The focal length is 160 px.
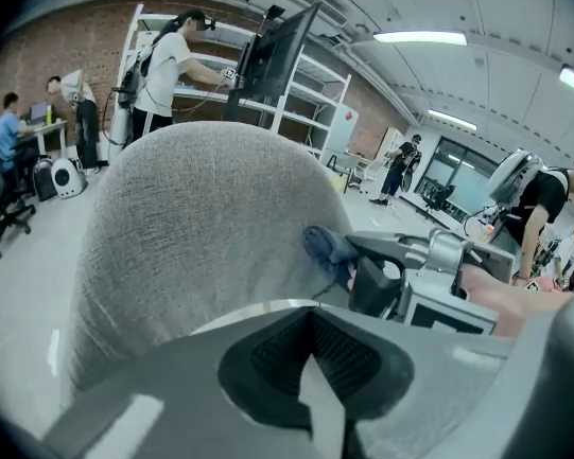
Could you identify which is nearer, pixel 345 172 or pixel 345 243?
pixel 345 243

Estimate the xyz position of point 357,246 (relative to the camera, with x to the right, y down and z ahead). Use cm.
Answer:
(8.8, 2.2, 19.1)

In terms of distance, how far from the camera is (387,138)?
3.474 metres

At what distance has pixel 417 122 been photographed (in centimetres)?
324.2

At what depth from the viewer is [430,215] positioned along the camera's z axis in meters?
3.500

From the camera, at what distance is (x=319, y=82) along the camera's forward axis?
85.52 inches

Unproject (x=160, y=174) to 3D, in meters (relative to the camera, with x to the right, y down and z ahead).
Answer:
(-0.112, -0.047, 0.120)

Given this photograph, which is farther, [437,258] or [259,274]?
[259,274]

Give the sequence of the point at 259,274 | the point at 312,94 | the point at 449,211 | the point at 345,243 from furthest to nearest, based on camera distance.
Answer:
the point at 449,211
the point at 312,94
the point at 259,274
the point at 345,243

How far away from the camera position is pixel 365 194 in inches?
126.07

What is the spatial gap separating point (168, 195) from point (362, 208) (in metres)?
2.717

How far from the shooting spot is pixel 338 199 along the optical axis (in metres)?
0.212

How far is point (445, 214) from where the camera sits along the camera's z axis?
3232mm

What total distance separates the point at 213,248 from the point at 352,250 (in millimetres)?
169

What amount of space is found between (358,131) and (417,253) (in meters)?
4.099

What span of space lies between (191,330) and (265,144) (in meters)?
0.261

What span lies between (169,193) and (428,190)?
5.511m

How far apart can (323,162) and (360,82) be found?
2.079m

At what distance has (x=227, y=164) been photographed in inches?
5.98

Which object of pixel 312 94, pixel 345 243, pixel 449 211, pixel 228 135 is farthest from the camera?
pixel 449 211

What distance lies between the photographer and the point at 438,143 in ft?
10.564

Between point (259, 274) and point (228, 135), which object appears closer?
point (228, 135)

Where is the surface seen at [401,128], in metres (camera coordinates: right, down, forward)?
(3.395, -3.103, 3.636)
